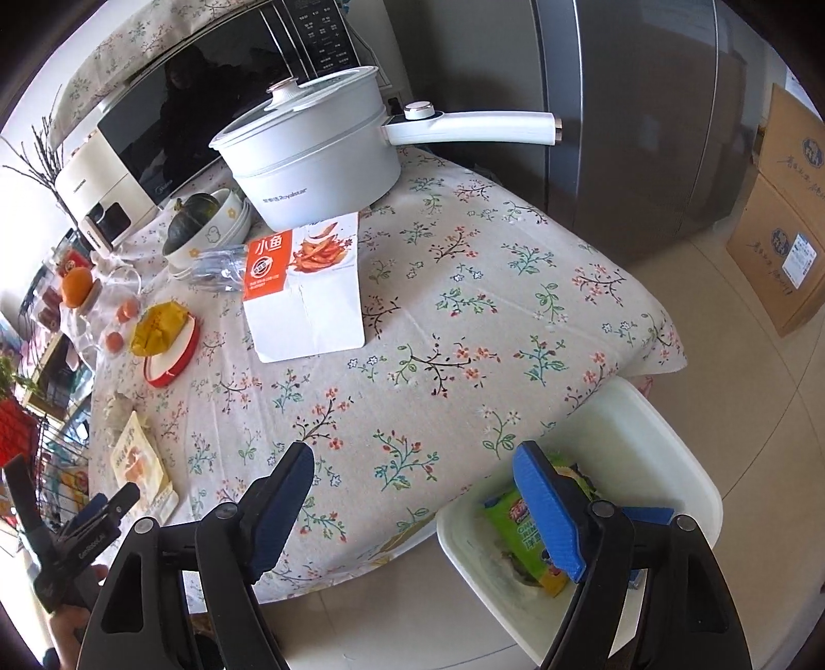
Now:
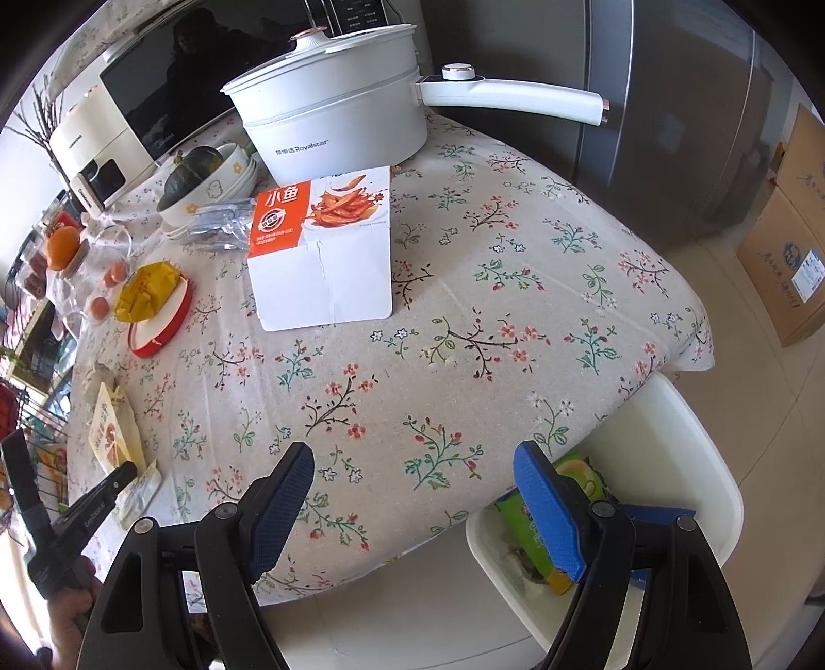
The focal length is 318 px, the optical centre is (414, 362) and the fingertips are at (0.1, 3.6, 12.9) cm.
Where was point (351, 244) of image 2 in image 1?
[327, 285]
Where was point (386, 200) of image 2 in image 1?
[354, 245]
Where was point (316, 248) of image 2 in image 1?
[298, 291]
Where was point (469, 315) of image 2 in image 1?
[429, 341]
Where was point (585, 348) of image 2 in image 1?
[533, 362]
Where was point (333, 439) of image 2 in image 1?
[318, 451]
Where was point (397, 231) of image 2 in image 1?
[371, 268]
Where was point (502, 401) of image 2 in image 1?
[456, 414]
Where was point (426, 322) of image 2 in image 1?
[393, 349]
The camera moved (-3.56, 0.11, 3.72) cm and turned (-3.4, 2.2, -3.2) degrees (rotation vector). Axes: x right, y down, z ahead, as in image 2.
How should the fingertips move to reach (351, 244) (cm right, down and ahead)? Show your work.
Match in image 1: (327, 285)
Lens distortion: small
With the camera's turn undone = (327, 285) rotated by (3.4, -2.2, 3.2) degrees = (317, 258)
Shift in x = 317 - 351 = -34 px
Pixels from centre = 317 - 414 = -97 px
Depth = (focal length · move right - pixels from centre · move ahead) / shift = (318 · (-3.56) - (-97) · 3.72) / (-34) = (-1132.08 - (-360.84)) / (-34) = -771.24 / (-34) = 22.7 cm
Right of the camera ≈ -4.8 cm
Down from the camera ≈ -9.0 cm
Offset = (right, down, depth) - fingertips = (-4.8, -9.0, 22.7) - (0.1, 3.6, 12.9) = (-4.9, -12.6, 9.8) cm
Would the fingertips close on that exact spot? no
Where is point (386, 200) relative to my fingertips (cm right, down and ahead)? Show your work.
Match in image 1: (354, 245)
Lens distortion: small
With the camera's turn undone = (354, 245) rotated by (3.4, -2.2, 3.2) degrees = (347, 218)
Shift in x = 347 - 386 = -39 px
Pixels from centre = 347 - 414 = -67 px
Depth = (focal length · move right - pixels from centre · move ahead) / shift = (318 · (-3.56) - (-67) · 3.72) / (-39) = (-1132.08 - (-249.24)) / (-39) = -882.84 / (-39) = 22.6 cm
Right of the camera ≈ -2.2 cm
Down from the camera ≈ -12.7 cm
Offset = (right, down, depth) - fingertips = (-2.2, -12.7, 22.6) - (0.1, 3.6, 12.9) = (-2.3, -16.3, 9.7) cm
Would the fingertips close on that exact spot? no
